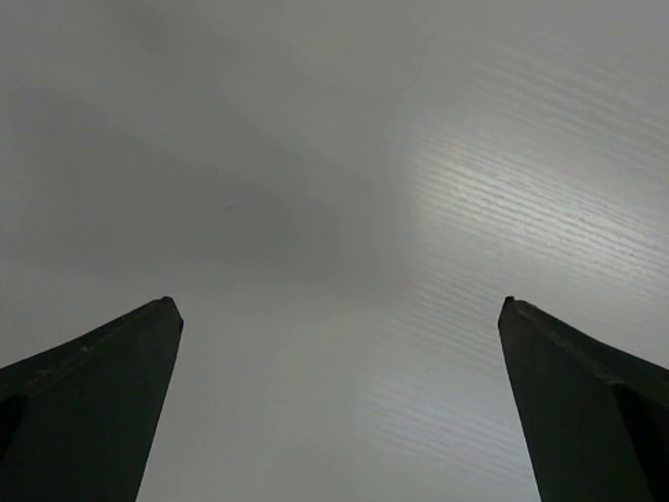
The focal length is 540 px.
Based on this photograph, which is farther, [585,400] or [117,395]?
[117,395]

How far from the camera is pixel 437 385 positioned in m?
0.266

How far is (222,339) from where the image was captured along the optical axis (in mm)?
264

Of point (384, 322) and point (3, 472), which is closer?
point (3, 472)

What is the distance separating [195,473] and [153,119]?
178mm

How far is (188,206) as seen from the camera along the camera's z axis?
24.9 cm

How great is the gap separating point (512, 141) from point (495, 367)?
11.0 centimetres

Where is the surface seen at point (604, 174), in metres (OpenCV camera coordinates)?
(0.123, -0.035, 0.239)

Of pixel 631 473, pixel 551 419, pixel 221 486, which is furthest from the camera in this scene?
pixel 221 486

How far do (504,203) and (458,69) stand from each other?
6.3 centimetres

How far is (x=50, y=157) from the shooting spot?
245 millimetres

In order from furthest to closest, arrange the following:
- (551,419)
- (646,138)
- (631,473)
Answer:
(646,138) > (551,419) > (631,473)

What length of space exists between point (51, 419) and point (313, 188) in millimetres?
168

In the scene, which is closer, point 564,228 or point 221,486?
point 564,228

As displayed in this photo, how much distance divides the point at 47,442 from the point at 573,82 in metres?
0.232

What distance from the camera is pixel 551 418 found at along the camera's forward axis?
0.351 feet

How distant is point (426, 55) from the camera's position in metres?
0.230

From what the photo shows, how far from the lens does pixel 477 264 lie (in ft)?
0.823

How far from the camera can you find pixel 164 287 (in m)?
0.258

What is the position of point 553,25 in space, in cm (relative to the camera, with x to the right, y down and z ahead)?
(9.4, -9.7, 22.5)

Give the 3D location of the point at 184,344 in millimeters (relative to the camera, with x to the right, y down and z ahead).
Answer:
(-72, 45, 265)

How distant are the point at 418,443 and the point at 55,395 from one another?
216 mm

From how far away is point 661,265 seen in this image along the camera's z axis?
0.248 metres
